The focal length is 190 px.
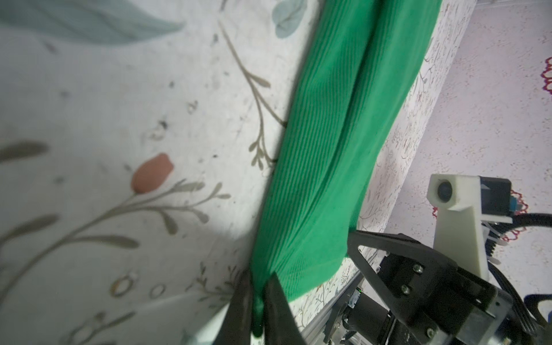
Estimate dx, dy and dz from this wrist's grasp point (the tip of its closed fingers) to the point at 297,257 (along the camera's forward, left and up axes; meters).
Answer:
(0.019, -0.023, 0.003)

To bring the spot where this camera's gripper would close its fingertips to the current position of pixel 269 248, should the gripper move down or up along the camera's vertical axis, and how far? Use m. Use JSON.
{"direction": "up", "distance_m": 0.018}

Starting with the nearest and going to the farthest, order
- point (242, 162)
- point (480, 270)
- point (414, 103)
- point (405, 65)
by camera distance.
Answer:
1. point (242, 162)
2. point (405, 65)
3. point (480, 270)
4. point (414, 103)

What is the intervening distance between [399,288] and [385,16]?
7.97 inches

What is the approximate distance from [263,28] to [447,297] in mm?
230

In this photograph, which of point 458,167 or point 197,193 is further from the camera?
point 458,167

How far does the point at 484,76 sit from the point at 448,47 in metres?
0.293

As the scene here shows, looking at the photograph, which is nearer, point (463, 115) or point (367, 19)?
point (367, 19)

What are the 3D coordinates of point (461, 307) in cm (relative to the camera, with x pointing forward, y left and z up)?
(14.9, -15.6, -9.8)

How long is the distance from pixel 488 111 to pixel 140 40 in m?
0.794

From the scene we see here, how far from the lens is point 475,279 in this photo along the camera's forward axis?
0.159m

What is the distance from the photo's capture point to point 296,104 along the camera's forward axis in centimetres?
8.1

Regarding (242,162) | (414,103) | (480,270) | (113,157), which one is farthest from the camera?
(414,103)

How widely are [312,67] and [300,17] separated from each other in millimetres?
17

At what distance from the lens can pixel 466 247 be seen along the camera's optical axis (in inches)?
6.75

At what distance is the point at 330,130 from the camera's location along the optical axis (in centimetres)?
9.1

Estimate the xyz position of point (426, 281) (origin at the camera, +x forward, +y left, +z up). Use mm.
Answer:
(165, -143, -88)

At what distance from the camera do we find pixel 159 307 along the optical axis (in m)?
0.064

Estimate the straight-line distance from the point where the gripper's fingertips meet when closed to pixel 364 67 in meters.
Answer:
0.112

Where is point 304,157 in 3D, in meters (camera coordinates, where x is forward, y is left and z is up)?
(0.088, -0.020, 0.006)

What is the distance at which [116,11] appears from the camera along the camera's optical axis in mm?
37

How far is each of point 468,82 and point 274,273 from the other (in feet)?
2.561

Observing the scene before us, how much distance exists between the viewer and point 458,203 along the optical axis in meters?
0.172

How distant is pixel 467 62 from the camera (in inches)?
21.40

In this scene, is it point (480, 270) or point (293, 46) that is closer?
point (293, 46)

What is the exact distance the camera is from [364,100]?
0.325 feet

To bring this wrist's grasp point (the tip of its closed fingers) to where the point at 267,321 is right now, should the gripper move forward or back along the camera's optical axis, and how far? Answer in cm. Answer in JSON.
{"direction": "back", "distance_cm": 3.0}
